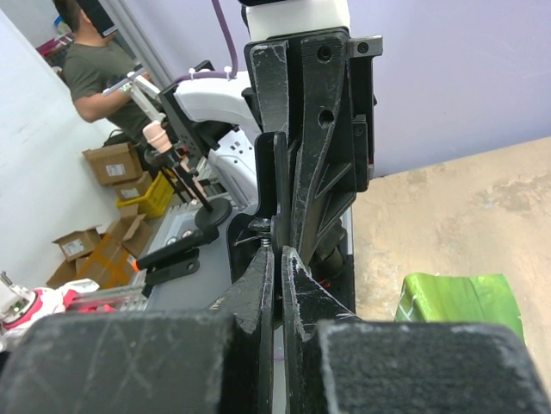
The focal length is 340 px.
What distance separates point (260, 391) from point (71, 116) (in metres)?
2.862

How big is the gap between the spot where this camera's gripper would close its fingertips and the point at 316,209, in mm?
48

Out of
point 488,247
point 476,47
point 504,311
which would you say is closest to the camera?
point 504,311

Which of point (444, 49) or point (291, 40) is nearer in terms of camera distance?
point (291, 40)

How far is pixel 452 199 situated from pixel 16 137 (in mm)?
2420

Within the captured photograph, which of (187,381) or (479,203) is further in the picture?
(479,203)

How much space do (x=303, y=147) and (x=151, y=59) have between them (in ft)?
2.005

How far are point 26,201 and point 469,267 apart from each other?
2.368 meters

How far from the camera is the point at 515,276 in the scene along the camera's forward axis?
0.513 metres

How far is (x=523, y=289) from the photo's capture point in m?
0.496

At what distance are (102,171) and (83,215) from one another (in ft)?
1.153

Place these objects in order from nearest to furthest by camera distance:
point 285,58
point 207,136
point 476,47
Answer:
point 285,58 → point 207,136 → point 476,47

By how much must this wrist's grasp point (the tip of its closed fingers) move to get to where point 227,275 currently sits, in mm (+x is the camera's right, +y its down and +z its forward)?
(-122, 124, 614)

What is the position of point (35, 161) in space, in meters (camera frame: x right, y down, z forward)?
(-1.557, -0.318, 2.112)

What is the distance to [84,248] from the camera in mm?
2148

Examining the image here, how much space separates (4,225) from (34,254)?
230 millimetres

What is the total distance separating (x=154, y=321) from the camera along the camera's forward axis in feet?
0.110

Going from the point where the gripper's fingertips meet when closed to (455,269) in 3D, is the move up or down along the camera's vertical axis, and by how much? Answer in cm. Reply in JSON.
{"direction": "down", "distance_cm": 7.8}

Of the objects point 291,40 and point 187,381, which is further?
point 291,40

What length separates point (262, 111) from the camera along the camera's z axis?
0.190 m

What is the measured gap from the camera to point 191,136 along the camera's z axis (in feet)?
1.688

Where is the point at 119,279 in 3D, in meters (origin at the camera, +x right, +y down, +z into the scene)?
(-1.093, 0.452, 2.255)

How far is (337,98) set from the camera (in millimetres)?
176

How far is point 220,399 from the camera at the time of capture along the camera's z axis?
1.50 inches

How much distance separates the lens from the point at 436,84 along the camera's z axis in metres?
0.669

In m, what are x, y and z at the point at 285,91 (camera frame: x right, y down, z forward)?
(0.002, -0.065, 0.184)

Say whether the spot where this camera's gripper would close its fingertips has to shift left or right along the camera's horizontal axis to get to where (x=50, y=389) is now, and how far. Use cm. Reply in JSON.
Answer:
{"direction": "left", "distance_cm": 1.9}
